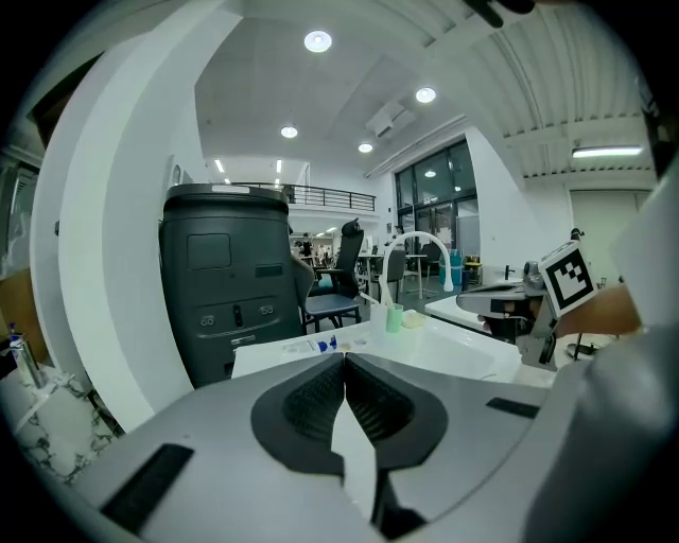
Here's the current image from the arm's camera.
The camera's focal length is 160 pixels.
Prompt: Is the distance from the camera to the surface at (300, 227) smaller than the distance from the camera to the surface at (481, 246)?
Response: No

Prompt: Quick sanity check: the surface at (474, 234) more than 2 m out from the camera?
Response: Yes

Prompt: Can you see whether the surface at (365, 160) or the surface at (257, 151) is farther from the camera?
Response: surface at (365, 160)

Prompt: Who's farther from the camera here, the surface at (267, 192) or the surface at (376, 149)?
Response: surface at (376, 149)

